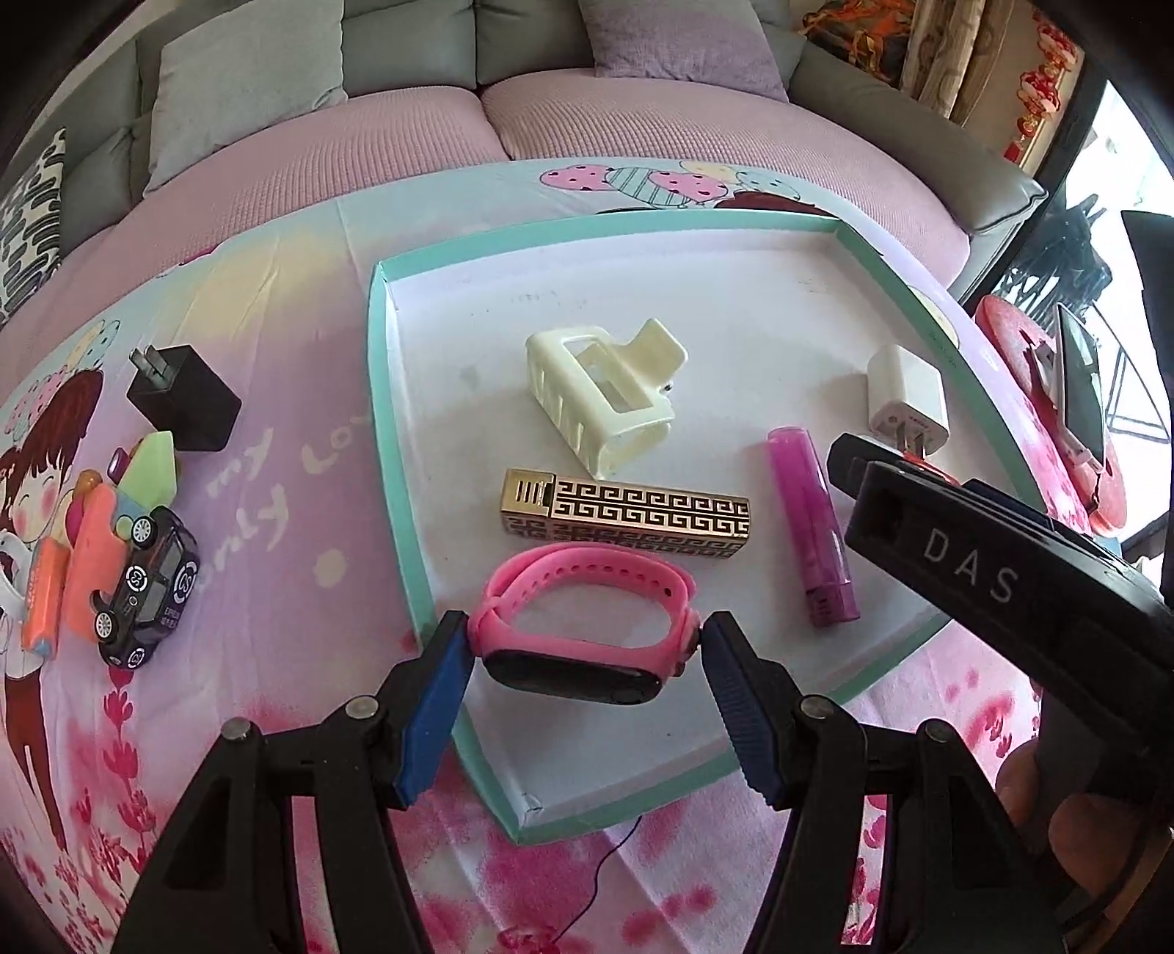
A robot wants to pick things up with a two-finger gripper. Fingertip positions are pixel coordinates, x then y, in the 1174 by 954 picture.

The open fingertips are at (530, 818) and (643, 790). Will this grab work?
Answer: No

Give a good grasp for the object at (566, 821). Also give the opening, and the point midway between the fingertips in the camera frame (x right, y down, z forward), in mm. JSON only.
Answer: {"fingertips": [[581, 856], [592, 752]], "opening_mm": 35, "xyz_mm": [1, 90, 113]}

